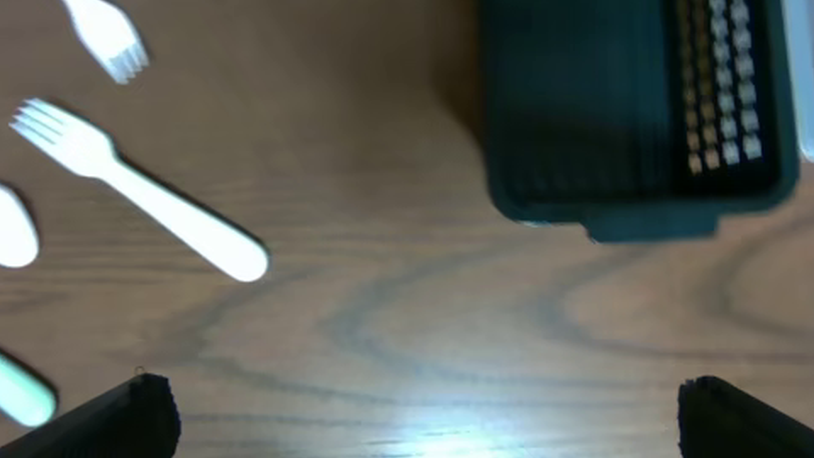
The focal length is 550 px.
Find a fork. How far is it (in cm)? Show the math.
Pixel: (136, 185)
Endpoints: (20, 106), (267, 271)
Size in pixels = √((267 - 20)² + (271 - 106)²) = 297 px
Physical size ≈ 17.5 cm
Depth = focal length · physical size / size in pixels = 550 · 17.5 / 297 = 32.4 cm
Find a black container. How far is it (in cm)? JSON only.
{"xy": [636, 77], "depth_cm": 30.9}
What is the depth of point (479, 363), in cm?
30.4
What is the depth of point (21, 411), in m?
0.30
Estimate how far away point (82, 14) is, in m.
0.32
